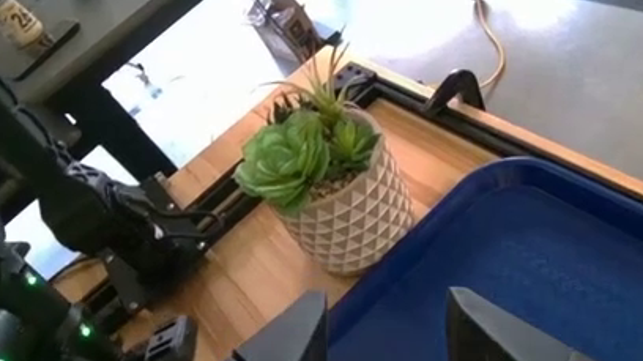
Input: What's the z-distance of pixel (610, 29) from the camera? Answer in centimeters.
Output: 183.0
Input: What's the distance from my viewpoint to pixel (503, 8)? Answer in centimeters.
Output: 216.3
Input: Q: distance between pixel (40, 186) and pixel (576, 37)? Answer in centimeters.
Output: 189.8
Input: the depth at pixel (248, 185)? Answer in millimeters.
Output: 467
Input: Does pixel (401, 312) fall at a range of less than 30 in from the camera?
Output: Yes
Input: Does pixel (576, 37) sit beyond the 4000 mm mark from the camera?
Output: No
